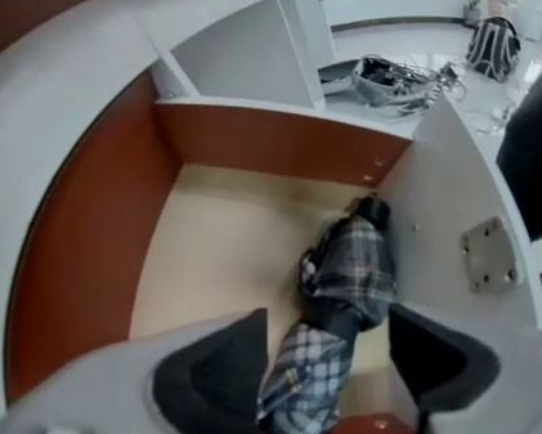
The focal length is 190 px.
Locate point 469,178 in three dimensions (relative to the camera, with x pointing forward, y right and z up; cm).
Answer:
(8.6, 13.1, 2.7)

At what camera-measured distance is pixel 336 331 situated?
0.419 ft

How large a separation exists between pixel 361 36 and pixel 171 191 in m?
2.472

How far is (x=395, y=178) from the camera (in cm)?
17.9

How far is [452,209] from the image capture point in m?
0.100

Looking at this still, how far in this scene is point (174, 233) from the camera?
21.9cm

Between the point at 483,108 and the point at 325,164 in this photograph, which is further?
the point at 483,108

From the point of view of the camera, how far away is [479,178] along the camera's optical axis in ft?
0.253

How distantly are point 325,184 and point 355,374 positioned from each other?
0.705 feet

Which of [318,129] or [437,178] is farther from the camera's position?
[318,129]

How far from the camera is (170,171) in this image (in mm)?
235

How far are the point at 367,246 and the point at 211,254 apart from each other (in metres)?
0.157

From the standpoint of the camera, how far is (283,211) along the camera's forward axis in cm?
22.4

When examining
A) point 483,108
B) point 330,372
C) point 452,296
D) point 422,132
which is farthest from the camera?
point 483,108

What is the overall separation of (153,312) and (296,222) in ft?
0.588

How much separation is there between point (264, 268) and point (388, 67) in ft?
4.301

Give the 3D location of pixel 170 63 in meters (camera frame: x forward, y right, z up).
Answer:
(0.151, -0.101, 0.138)

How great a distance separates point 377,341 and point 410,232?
0.118 metres

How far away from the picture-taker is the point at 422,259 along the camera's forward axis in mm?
125

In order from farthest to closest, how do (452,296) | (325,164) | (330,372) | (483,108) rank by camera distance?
1. (483,108)
2. (325,164)
3. (330,372)
4. (452,296)

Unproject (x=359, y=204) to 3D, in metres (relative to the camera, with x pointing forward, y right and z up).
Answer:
(0.195, 0.095, 0.014)

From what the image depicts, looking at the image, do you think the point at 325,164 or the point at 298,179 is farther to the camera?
the point at 298,179

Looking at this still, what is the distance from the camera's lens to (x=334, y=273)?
148 mm
